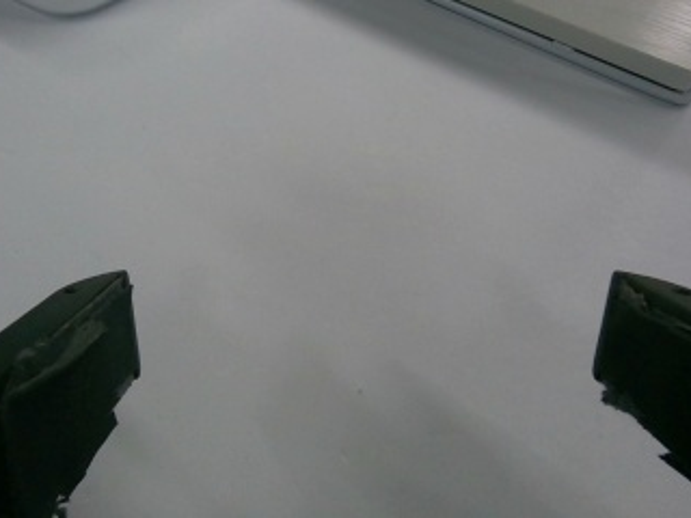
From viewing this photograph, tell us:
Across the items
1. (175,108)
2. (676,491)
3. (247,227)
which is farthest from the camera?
(175,108)

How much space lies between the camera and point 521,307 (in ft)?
0.500

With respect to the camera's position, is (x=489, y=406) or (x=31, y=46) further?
(x=31, y=46)

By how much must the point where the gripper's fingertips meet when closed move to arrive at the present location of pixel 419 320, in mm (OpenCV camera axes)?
(20, 13, 35)

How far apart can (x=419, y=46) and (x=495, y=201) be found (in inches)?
3.92

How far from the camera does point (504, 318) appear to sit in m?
0.150

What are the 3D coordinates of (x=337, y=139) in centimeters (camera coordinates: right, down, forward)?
(-0.3, -4.9, 19.1)

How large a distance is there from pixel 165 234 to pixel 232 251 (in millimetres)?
25

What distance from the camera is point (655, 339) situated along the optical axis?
7.5cm

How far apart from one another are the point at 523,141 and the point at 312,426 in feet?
0.466

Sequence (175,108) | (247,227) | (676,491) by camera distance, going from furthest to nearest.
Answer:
(175,108)
(247,227)
(676,491)

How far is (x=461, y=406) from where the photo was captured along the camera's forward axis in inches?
5.25

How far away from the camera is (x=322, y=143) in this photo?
0.618ft

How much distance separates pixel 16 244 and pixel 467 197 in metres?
0.160

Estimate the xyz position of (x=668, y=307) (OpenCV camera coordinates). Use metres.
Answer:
(0.050, 0.008, 0.075)

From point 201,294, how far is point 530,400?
103 mm

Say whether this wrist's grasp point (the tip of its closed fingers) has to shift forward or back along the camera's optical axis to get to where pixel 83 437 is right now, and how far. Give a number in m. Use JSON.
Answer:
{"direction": "back", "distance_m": 0.044}

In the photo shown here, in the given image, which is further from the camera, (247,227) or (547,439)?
(247,227)

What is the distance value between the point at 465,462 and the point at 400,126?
0.131 metres

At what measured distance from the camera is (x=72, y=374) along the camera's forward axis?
2.56 inches

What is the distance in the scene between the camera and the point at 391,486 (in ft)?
0.396

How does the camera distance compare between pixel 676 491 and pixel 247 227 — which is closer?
pixel 676 491

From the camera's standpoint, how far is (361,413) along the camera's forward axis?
13.0 centimetres

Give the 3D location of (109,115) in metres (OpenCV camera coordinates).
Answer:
(-0.099, -0.060, 0.191)

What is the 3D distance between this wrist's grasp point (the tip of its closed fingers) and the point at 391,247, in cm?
5.2

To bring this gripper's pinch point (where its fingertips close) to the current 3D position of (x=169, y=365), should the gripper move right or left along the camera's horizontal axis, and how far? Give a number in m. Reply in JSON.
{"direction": "left", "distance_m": 0.055}

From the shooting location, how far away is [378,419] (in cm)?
13.0
